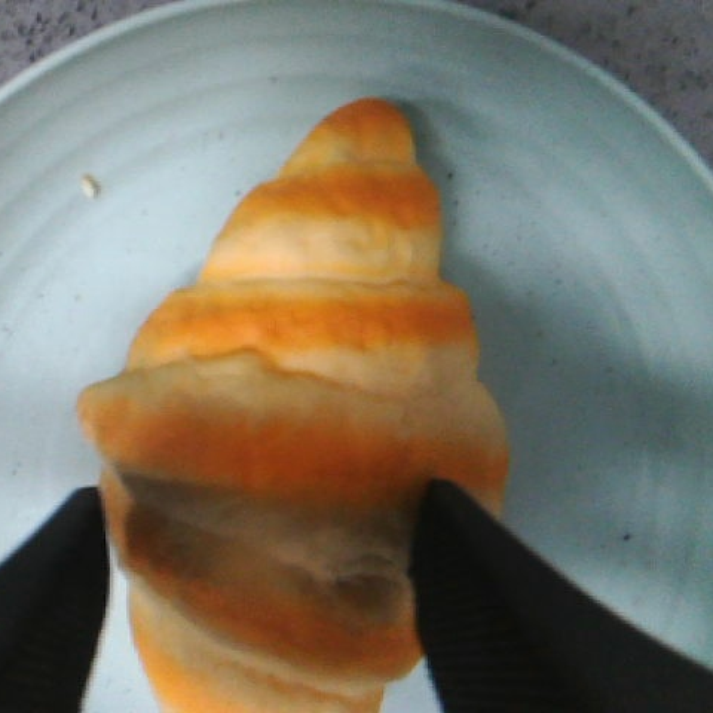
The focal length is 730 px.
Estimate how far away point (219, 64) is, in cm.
15.1
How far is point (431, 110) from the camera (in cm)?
15.8
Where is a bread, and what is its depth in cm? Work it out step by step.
Location: (291, 397)
Endpoints: (105, 471), (475, 378)
Size in the image = sqrt((475 - 105)^2 + (471 - 378)^2) = 382 px
True size: about 6.9 cm
Distance = focal length * true size / size in the image = 730 * 6.9 / 382 = 13.2 cm
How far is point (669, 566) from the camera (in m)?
0.172
